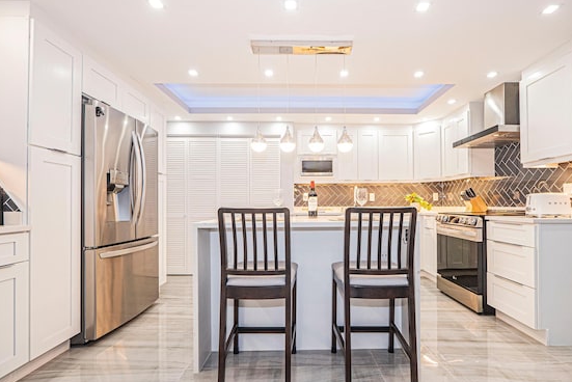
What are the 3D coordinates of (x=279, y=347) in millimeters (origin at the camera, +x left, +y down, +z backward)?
(45, 1176, -2777)

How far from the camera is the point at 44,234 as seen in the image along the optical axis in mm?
2580

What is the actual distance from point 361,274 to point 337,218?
93 centimetres

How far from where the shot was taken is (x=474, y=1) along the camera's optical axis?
2380 mm

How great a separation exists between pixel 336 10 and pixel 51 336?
2.96 metres

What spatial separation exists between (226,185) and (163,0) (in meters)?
3.47

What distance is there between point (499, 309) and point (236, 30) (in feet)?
10.9

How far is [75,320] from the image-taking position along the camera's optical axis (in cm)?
288

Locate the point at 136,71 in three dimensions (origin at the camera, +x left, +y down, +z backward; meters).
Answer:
(1.44, -1.16, -3.72)

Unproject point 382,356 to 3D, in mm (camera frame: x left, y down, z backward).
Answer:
(-697, 1194, -2624)

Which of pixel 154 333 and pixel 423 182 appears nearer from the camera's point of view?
pixel 154 333

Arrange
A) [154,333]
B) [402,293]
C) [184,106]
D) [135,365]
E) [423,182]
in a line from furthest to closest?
[423,182]
[184,106]
[154,333]
[135,365]
[402,293]

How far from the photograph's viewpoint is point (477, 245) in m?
3.65

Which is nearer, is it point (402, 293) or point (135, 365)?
point (402, 293)

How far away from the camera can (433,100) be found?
4.78m

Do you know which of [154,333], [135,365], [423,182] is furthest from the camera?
[423,182]

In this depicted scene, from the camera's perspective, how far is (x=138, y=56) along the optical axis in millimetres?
3370

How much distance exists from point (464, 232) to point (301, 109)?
272cm

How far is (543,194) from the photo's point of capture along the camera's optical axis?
300cm

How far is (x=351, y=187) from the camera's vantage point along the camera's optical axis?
635cm

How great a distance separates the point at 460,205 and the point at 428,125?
1340 millimetres

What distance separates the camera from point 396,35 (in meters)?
2.89

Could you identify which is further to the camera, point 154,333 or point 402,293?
point 154,333
